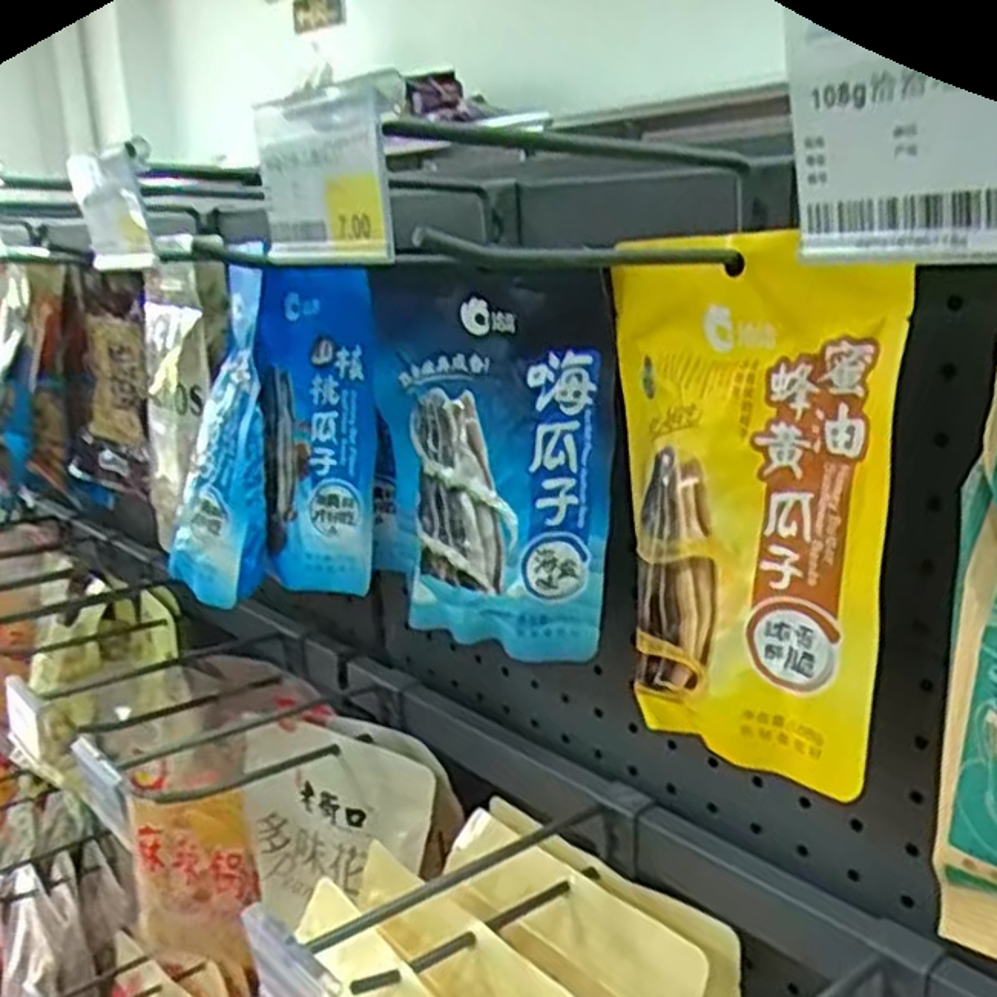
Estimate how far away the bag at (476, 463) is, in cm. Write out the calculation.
Edges: (523, 274), (523, 662)
Real size: about 19.1 cm
Size in pixels = 662 - 274 = 388 px
Focal length: about 990 px
Distance from the camera = focal length * real size / size in pixels = 990 * 19.1 / 388 = 48.7 cm
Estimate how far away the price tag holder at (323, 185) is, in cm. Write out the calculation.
Edges: (330, 87), (330, 263)
Real size: about 4.4 cm
Size in pixels = 263 - 87 = 176 px
Distance from the camera = focal length * real size / size in pixels = 990 * 4.4 / 176 = 24.8 cm
